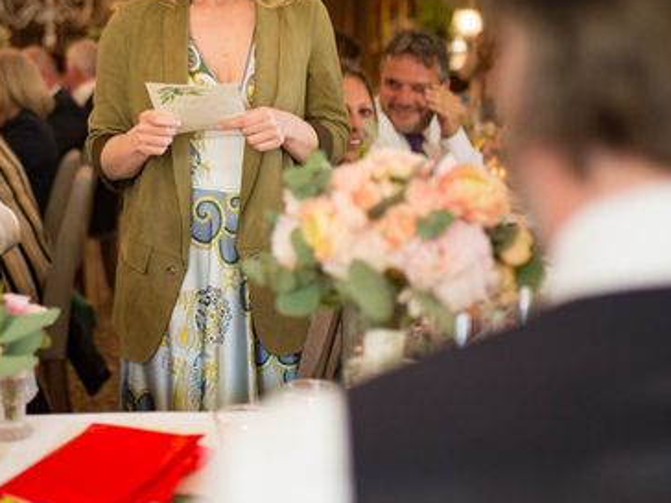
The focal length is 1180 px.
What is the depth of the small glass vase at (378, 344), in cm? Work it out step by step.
Opposite edges: (348, 311), (348, 386)
Real size ≈ 9.1 cm
Size in pixels = 386 - 311 = 75 px
Depth = focal length · real size / size in pixels = 1180 · 9.1 / 75 = 143.2 cm
